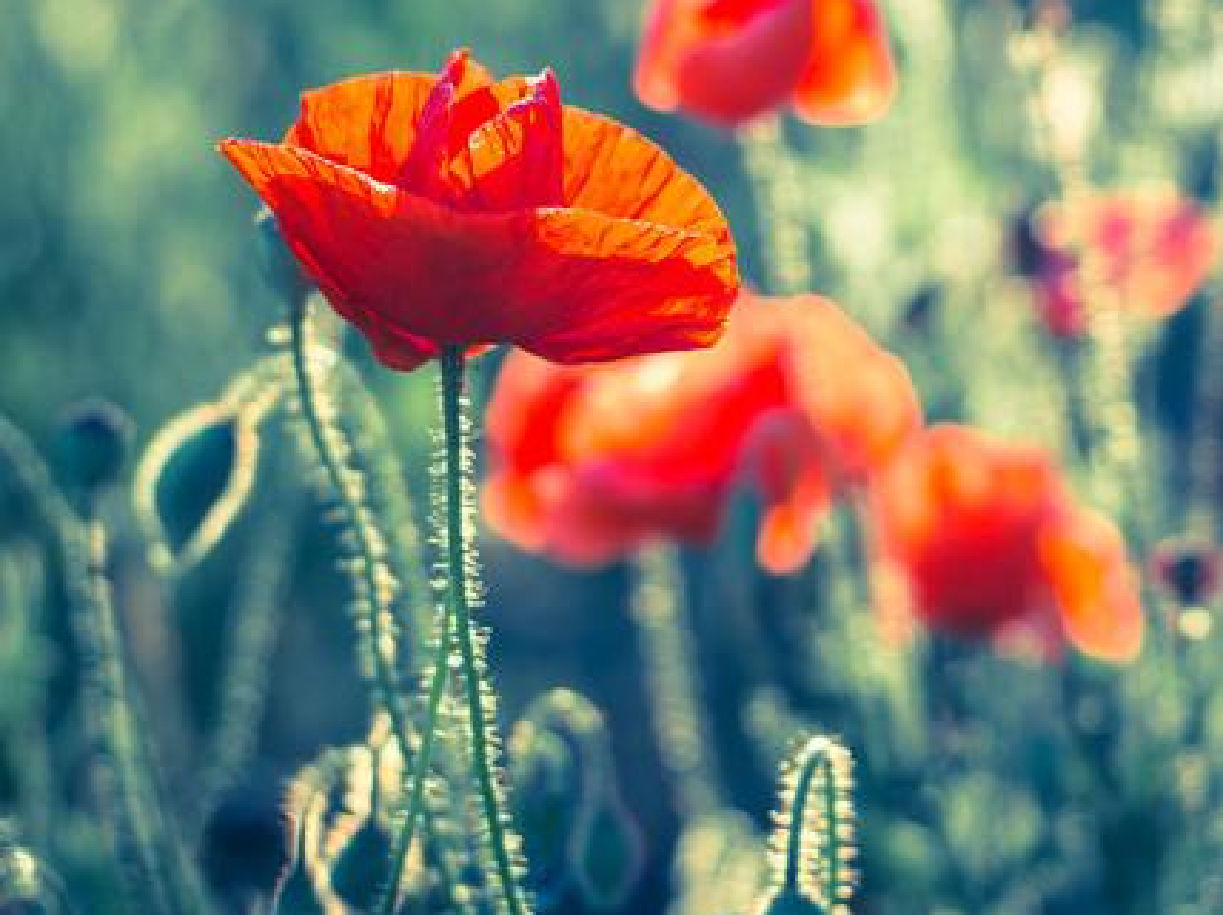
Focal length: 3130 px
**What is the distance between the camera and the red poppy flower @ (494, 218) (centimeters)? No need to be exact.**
40 centimeters

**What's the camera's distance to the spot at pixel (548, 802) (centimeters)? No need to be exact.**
49 centimeters

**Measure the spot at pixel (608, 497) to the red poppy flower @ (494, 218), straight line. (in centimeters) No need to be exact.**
20 centimeters

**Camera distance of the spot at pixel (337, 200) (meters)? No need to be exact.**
0.40 meters

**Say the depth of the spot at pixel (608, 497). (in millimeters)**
600 millimeters

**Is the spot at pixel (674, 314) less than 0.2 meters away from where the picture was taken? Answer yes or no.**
No

